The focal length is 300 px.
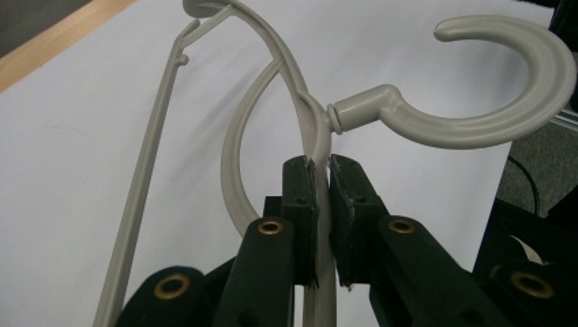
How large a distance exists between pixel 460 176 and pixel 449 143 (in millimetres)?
204

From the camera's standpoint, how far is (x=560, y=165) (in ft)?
3.27

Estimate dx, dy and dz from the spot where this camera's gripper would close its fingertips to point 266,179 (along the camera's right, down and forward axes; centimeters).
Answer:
(-3.0, 0.7, 15.3)

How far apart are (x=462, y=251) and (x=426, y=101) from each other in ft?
0.50

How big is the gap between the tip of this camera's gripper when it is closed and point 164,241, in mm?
179

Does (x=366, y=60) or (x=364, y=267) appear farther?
(x=366, y=60)

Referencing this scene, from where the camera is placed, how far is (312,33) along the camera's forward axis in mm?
367

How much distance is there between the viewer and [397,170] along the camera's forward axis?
26.6cm

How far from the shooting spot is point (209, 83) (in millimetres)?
329

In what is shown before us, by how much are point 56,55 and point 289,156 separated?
338 mm

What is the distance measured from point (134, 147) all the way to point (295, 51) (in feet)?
0.68

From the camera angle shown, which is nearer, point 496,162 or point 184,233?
point 184,233

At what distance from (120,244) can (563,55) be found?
11.05 inches

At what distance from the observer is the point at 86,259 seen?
0.771ft

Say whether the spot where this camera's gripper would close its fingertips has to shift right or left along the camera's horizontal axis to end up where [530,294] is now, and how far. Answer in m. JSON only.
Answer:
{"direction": "right", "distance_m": 0.033}

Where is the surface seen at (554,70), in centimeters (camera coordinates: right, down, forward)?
(7.9, -2.8, 8.8)

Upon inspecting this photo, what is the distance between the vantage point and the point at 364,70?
33.2 centimetres

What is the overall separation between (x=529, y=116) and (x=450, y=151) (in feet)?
0.68

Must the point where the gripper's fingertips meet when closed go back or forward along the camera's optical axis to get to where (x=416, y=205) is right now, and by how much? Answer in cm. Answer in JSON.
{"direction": "forward", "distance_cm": 13.6}

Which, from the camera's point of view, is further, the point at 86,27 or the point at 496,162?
the point at 86,27

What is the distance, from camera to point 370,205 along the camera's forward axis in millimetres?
70

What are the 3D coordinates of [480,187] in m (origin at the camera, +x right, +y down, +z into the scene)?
(0.166, 0.021, 0.255)

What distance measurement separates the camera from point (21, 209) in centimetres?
25.9

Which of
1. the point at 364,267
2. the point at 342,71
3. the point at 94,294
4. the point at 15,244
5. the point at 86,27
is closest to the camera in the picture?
the point at 364,267

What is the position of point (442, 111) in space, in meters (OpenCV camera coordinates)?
(0.155, -0.053, 0.298)

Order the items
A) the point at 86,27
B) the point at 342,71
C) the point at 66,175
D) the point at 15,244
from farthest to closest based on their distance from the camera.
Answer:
the point at 86,27 > the point at 342,71 > the point at 66,175 > the point at 15,244

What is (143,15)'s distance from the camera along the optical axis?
1.299 feet
